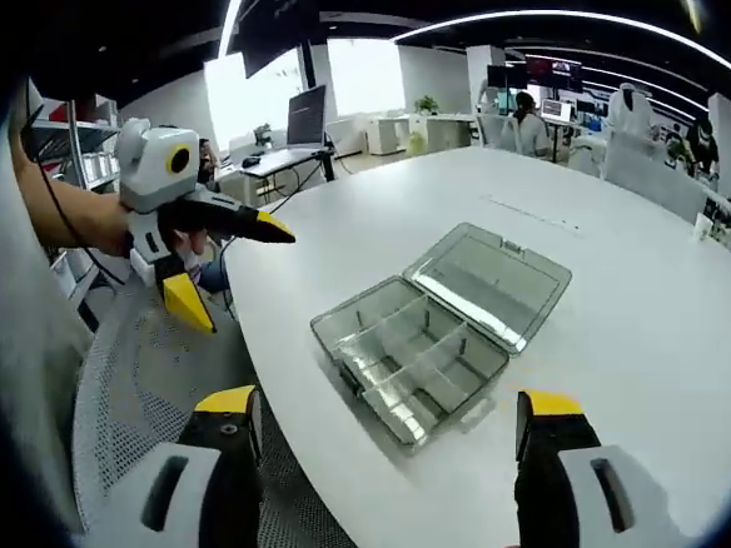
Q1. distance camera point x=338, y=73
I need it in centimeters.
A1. 349.9

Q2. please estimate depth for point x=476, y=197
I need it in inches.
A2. 23.3

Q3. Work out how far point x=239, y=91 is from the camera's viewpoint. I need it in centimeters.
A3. 283.0

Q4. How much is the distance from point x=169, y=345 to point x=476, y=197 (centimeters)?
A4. 66.4

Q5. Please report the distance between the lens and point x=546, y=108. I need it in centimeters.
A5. 192.9

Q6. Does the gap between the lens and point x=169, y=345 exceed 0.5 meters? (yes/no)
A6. No

